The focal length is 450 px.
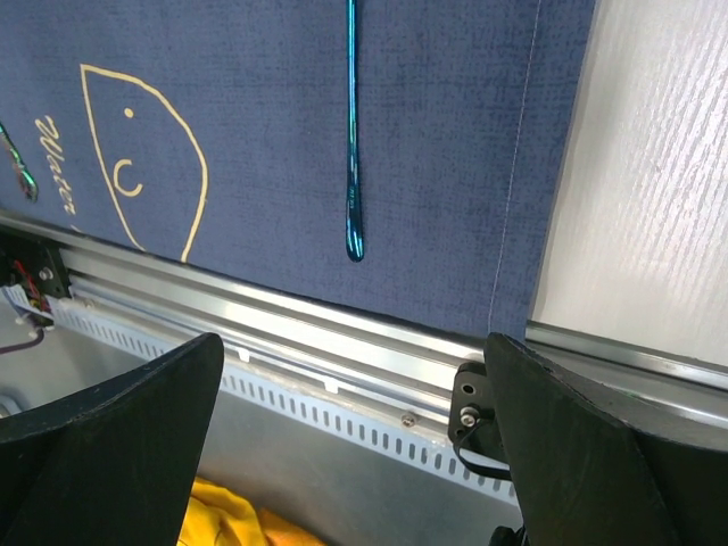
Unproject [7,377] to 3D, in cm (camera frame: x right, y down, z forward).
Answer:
(-56.5, 15.9, 69.8)

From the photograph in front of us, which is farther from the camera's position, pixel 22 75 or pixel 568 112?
pixel 22 75

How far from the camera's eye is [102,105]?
317 millimetres

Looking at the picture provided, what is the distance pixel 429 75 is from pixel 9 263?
1.624 feet

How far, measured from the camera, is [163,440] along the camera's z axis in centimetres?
10.4

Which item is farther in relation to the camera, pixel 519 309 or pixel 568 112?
pixel 519 309

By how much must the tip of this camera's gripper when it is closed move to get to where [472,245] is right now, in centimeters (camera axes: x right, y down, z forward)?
(6.2, -3.7, 9.1)

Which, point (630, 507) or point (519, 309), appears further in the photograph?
point (519, 309)

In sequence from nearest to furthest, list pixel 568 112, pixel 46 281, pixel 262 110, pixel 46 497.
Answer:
pixel 46 497 → pixel 568 112 → pixel 262 110 → pixel 46 281

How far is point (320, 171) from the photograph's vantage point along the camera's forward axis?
26.0cm

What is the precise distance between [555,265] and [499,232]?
33 millimetres

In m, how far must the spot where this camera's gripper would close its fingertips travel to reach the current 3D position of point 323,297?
0.165

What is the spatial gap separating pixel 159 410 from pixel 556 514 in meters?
0.091

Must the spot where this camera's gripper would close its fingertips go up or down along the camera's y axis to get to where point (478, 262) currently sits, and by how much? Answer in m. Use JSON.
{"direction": "up", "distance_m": 0.028}

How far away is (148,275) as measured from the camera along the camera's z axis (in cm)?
39.7

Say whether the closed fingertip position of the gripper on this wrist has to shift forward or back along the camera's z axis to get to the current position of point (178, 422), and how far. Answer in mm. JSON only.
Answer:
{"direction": "back", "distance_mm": 37}

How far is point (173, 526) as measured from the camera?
0.360 feet

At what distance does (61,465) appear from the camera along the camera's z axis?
0.069 meters

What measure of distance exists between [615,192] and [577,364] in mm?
102

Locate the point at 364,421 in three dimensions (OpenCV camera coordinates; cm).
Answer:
(0.1, 11.4, 35.0)

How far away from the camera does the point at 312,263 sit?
0.981ft

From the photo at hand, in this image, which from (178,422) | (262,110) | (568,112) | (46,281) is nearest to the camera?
(178,422)

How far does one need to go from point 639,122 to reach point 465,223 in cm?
8.8

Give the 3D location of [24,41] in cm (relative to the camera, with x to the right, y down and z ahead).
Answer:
(-24.8, -17.2, 32.2)

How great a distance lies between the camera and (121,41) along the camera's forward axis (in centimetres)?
28.1

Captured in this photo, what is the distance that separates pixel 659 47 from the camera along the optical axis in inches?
6.73

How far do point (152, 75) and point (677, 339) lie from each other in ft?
1.112
